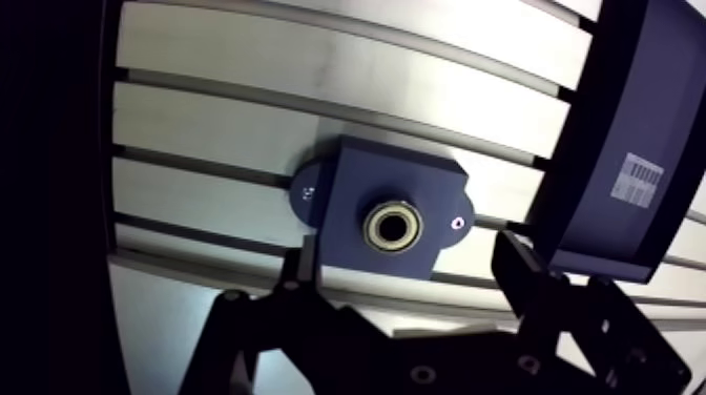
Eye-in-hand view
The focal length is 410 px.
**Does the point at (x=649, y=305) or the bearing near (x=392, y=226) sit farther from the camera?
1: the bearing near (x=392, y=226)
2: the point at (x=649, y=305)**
2

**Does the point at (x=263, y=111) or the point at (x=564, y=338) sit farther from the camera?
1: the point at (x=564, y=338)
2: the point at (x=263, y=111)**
1

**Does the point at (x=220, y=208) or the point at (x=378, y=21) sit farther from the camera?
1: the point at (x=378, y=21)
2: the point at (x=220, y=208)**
2

